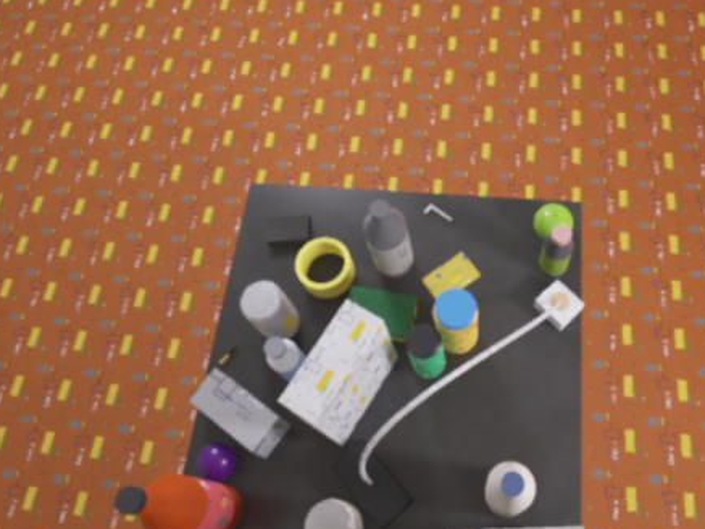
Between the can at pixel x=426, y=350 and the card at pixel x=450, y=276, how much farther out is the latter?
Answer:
17.6 cm.
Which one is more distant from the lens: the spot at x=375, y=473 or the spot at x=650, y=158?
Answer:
The spot at x=650, y=158.
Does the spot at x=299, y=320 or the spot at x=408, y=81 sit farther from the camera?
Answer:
The spot at x=408, y=81.
